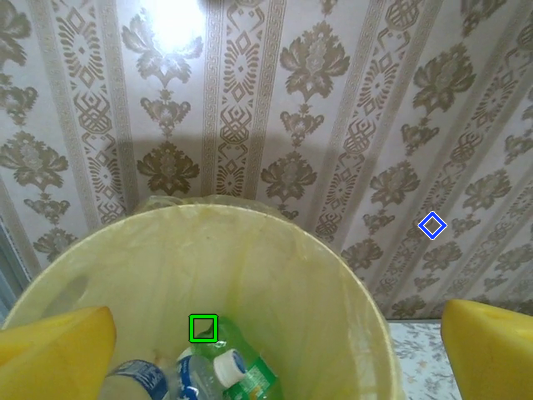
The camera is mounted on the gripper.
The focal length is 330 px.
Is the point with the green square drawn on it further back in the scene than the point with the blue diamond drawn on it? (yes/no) no
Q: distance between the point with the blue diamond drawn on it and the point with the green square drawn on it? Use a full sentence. The segment joining the point with the blue diamond drawn on it and the point with the green square drawn on it has a length of 0.353 m.
